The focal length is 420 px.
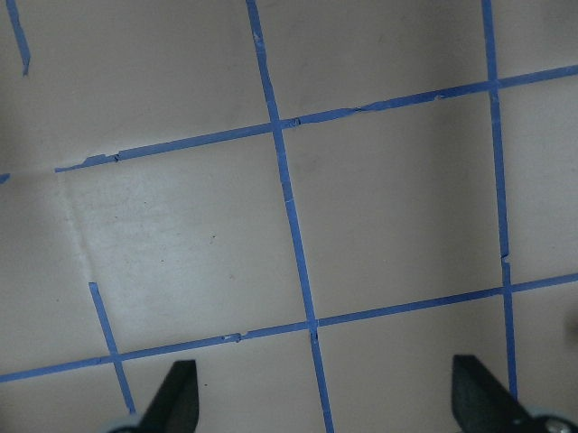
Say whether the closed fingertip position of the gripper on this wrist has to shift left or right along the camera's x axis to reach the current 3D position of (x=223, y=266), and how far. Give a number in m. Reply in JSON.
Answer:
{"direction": "left", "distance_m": 0.094}

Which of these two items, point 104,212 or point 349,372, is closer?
point 104,212

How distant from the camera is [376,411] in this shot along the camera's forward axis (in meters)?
0.54

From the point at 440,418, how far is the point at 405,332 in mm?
136

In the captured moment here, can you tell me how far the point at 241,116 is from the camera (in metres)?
0.46

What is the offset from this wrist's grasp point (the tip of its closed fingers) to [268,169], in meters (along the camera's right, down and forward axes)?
(-0.039, -0.110, 0.308)

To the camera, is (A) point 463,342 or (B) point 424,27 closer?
(B) point 424,27

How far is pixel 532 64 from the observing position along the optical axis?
1.466ft

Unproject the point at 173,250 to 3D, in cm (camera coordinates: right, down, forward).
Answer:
(-14.0, 4.3, 48.7)

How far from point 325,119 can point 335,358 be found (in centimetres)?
29.3

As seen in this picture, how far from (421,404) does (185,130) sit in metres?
0.45

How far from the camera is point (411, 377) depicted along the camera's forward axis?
1.741 ft

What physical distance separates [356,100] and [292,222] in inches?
6.02

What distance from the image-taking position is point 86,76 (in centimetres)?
44.2

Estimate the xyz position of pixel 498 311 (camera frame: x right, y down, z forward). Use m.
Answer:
(0.250, 0.120, 0.512)

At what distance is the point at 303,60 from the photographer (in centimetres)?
44.3

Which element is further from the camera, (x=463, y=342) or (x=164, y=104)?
(x=463, y=342)

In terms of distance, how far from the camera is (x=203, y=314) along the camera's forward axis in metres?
0.51

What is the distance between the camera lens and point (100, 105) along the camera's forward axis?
17.69 inches

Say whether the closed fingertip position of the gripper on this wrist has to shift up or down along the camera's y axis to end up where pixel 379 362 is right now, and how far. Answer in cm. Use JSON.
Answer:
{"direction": "down", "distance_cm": 12.7}

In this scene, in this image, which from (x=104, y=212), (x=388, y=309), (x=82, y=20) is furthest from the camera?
(x=388, y=309)

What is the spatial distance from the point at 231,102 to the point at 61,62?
0.598 feet

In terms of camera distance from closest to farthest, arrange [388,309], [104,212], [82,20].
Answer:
[82,20] → [104,212] → [388,309]

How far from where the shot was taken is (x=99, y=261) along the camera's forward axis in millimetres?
489

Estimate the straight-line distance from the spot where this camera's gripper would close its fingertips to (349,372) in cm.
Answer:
39.8

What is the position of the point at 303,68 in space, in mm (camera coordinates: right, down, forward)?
(10, -155, 444)

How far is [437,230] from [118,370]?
42.7 centimetres
